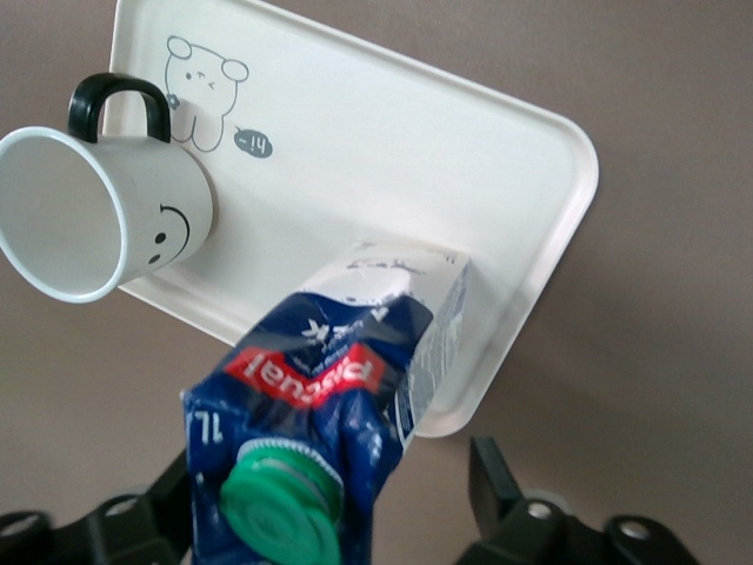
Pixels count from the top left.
Q: how far are the fingertips from the tray seen at (333, 141)?
19.0 centimetres from the fingertips.

Would a 40 centimetres advance of the TCP along its approach vector fall short of the cup seen at (98, 212)? Answer yes or no.
no

Which way is the cup seen at (98, 212) from the gripper, left or right?
The cup seen at (98, 212)? left.

Need the left-right offset of the green cap seen at (280, 494) wrt the fingertips.
About 1.4 centimetres to the left, I think.

